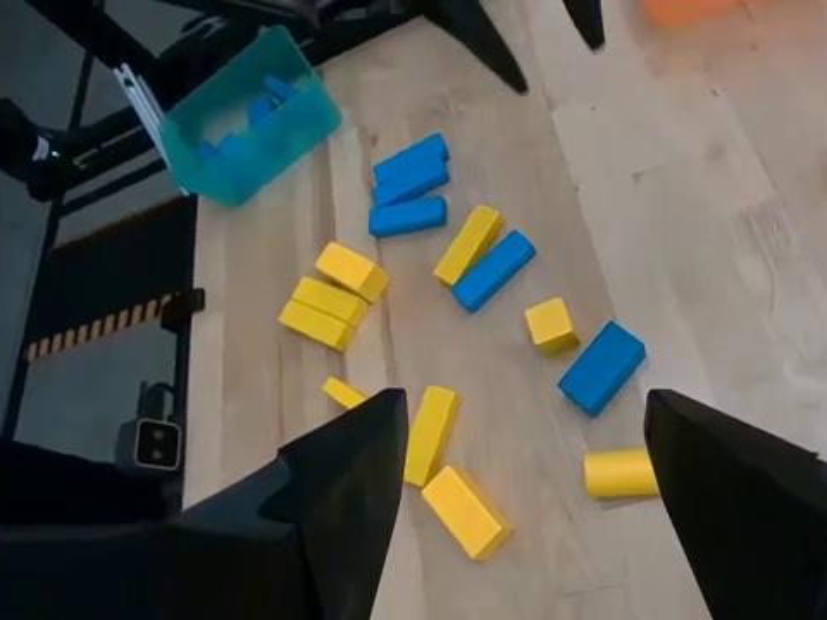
Relative to the end effector, the scattered blocks falls on the left.
For the fingertips to be even with the scattered blocks, the arm must advance 0.367 metres.
